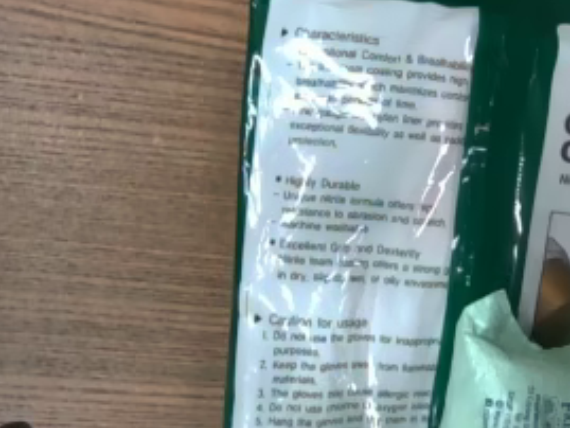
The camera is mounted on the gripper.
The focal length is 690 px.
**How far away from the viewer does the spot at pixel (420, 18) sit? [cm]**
about 16.3 centimeters

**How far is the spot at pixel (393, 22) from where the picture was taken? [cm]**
about 16.4 centimeters

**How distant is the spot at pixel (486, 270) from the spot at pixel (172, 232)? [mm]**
about 80 millimeters

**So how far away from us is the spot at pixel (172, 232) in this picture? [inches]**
about 7.2 inches

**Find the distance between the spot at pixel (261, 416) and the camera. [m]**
about 0.168 meters

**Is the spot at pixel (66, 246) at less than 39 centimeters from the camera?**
yes

